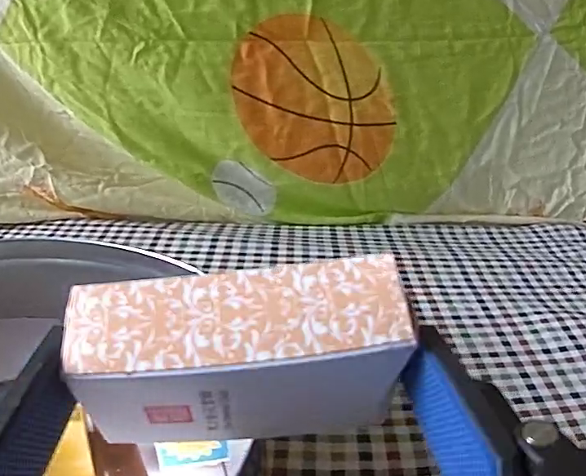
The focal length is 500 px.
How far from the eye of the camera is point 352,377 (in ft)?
0.348

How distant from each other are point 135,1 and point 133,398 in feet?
1.291

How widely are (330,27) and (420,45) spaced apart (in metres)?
0.088

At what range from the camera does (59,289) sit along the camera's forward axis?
0.295 metres

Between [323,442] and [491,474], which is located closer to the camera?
[491,474]

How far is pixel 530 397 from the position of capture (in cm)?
26.7

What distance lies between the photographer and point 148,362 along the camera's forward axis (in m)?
0.096

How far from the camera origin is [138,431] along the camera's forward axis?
0.115 metres

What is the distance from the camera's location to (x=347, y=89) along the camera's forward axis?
0.443 metres

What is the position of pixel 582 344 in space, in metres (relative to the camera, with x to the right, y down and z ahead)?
(0.208, 0.079, 0.310)

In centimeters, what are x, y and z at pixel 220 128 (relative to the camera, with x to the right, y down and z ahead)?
(-6.6, -10.1, 45.0)

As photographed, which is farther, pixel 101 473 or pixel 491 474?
pixel 101 473

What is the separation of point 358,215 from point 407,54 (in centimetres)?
17.0

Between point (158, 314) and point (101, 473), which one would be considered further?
point (101, 473)

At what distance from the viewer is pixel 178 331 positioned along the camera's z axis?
101mm

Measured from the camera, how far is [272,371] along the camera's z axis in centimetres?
9.9

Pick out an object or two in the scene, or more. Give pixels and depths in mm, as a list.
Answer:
- checked desk (502, 289): 394 mm
- orange-patterned box (237, 346): 99 mm

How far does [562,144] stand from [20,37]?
1.872ft
